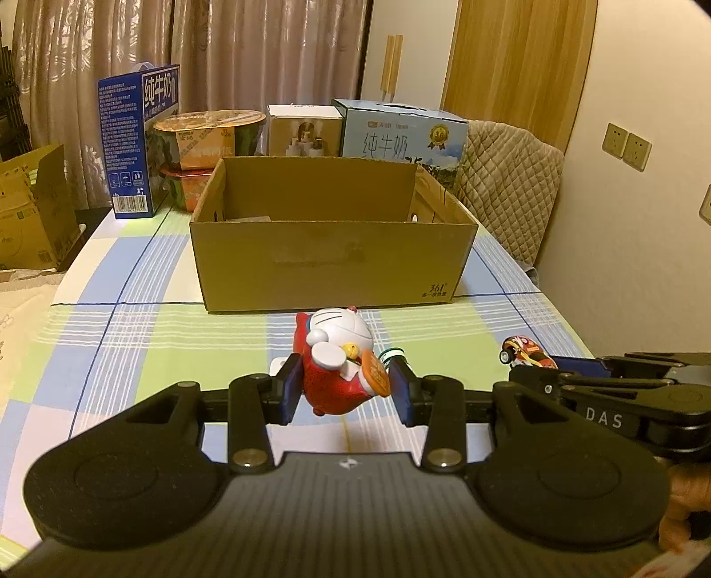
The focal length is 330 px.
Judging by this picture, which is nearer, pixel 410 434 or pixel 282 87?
pixel 410 434

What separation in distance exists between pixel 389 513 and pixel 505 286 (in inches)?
20.64

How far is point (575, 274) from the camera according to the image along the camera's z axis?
34.28 inches

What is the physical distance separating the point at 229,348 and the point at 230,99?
138.8 centimetres

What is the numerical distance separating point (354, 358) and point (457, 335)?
0.969ft

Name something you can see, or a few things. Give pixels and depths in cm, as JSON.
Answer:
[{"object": "cat toy", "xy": [340, 365], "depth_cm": 13.6}]

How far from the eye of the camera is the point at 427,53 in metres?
0.73

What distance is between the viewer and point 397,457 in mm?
60

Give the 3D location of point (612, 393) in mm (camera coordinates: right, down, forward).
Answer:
(119, 51, 107)

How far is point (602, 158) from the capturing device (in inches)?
27.95

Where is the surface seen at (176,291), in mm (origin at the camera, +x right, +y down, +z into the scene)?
(-232, 13, 409)

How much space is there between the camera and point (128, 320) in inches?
13.91

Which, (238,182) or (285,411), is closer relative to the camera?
(285,411)

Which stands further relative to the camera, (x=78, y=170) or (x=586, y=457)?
(x=78, y=170)

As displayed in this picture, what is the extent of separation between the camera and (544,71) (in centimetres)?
66.9

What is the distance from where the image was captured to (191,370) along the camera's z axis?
318 millimetres

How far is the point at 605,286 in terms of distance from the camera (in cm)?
75.4

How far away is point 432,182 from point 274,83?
116.7 centimetres
